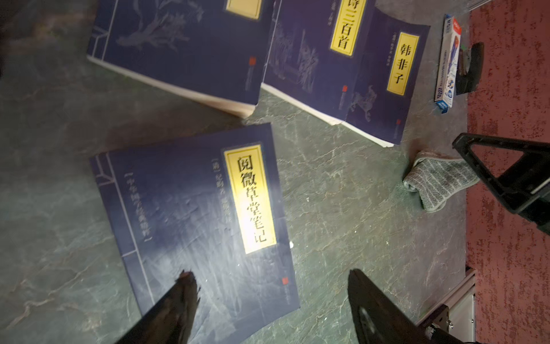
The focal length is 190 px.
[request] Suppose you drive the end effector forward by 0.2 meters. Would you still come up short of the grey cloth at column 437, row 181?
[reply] Yes.
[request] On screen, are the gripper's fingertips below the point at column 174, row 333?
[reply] No.
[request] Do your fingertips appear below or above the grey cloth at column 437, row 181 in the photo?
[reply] Below.
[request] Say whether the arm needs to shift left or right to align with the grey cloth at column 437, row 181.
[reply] Right.
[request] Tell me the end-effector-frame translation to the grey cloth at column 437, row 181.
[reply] 0.309 meters right, then 0.092 meters down, then 0.251 meters forward.
